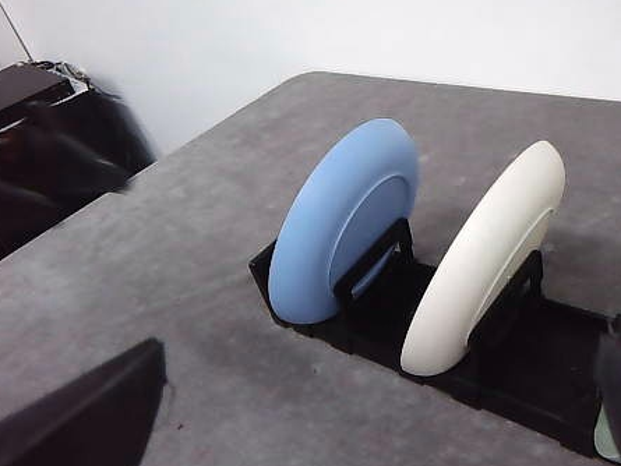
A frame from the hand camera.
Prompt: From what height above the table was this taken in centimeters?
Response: 40.9 centimetres

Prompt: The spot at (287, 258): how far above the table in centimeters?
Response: 13.2 centimetres

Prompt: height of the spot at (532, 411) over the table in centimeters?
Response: 2.1 centimetres

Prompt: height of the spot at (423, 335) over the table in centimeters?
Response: 11.4 centimetres

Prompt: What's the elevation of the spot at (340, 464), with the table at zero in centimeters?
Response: 0.0 centimetres

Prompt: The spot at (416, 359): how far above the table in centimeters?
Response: 8.9 centimetres

